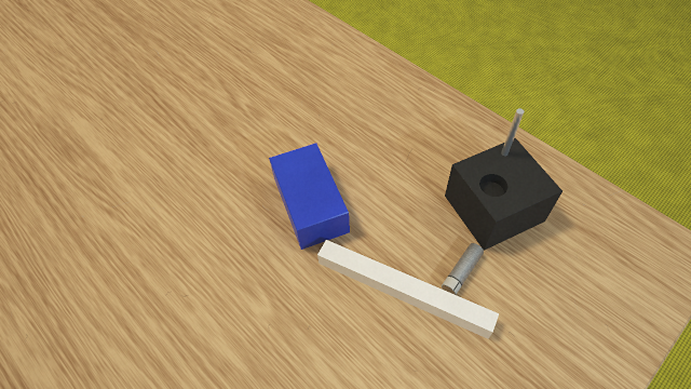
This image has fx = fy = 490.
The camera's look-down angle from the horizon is 56°.
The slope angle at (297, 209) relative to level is 0°.
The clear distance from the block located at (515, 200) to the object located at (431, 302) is 6.0cm.
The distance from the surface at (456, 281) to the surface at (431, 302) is 3.1cm.
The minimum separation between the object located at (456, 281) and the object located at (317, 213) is 9.8cm.
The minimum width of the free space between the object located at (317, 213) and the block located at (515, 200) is 10.1cm.
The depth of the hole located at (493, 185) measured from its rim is 1.2cm.
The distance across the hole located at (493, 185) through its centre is 2.4cm.
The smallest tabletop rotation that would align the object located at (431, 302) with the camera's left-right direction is 26°.
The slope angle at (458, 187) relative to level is 90°.
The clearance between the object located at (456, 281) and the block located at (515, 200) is 0.5cm.
